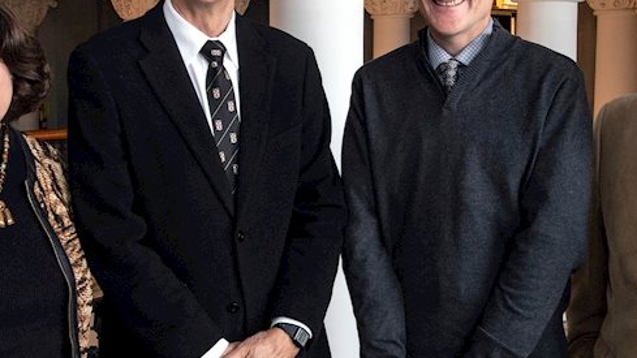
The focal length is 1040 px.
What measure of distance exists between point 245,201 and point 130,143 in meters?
0.26

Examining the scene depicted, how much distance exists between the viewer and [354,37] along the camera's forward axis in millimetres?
3714

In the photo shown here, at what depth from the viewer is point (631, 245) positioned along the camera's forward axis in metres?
1.96

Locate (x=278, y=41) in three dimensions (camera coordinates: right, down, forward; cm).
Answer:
(-9, -29, 225)

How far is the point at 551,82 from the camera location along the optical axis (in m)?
2.04

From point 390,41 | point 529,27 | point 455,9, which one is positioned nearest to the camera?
point 455,9

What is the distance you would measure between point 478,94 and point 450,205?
0.23 meters

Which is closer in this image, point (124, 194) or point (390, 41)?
point (124, 194)

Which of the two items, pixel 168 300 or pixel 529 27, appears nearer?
pixel 168 300

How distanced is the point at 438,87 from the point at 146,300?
2.34 feet

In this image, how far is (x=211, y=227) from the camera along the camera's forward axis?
210cm

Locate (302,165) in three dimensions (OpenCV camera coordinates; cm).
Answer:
(-3, -3, 224)

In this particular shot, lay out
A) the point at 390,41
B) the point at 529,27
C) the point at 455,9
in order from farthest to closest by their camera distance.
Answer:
the point at 390,41 > the point at 529,27 > the point at 455,9

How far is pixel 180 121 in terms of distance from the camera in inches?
81.6

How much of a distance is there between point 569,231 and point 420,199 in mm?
300

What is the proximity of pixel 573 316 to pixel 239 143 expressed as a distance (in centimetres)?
79

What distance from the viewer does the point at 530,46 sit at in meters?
2.10

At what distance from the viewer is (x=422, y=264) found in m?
2.10

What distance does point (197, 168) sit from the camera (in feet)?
6.85

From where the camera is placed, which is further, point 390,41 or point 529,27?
point 390,41

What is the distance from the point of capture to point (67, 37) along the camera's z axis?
54.8 feet

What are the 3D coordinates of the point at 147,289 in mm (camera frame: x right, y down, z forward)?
(-330, 215, 2002)

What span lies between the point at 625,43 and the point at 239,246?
25.6 ft
